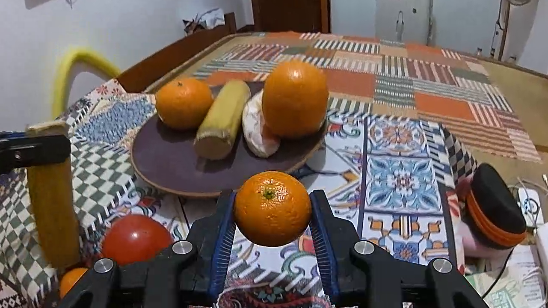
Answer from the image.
If you spun the picture half a turn, which of the pale peeled fruit @ (259, 138) or the large orange @ (271, 204) would sit lower in the frame? The pale peeled fruit.
Does a leftward nudge carry the plate @ (164, 158) away from the centre or toward the centre of the image? Away from the centre.
If the large orange @ (271, 204) were picked up and set down right beside the pale peeled fruit @ (259, 138), would it have moved mostly toward the camera or away from the camera? Away from the camera.
Dragging both straight at the camera, does the pale peeled fruit @ (259, 138) reach it before the large orange @ (271, 204)? No.
